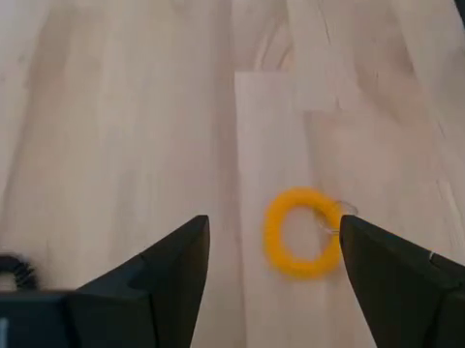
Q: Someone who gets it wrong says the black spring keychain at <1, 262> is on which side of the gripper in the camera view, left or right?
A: right
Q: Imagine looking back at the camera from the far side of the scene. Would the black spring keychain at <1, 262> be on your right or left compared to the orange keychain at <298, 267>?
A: right
